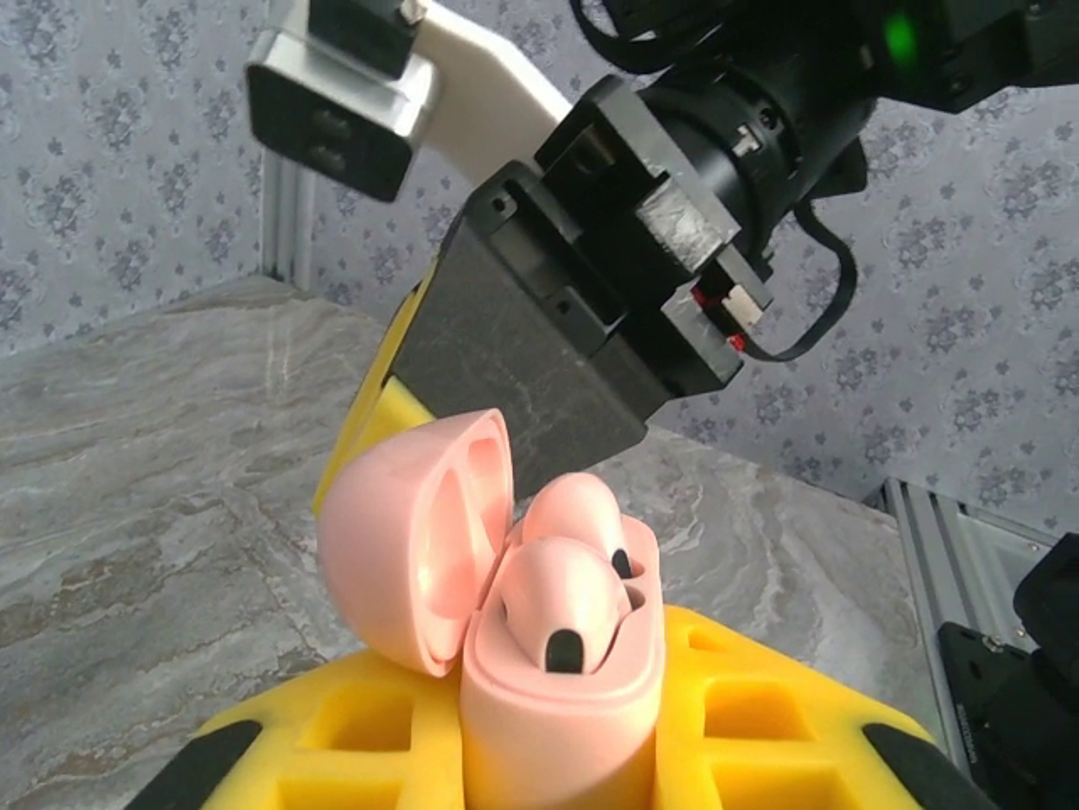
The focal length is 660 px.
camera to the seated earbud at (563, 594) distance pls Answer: 61 millimeters
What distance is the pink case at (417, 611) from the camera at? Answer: 60 millimeters
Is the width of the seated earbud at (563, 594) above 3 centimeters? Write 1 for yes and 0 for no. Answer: 0
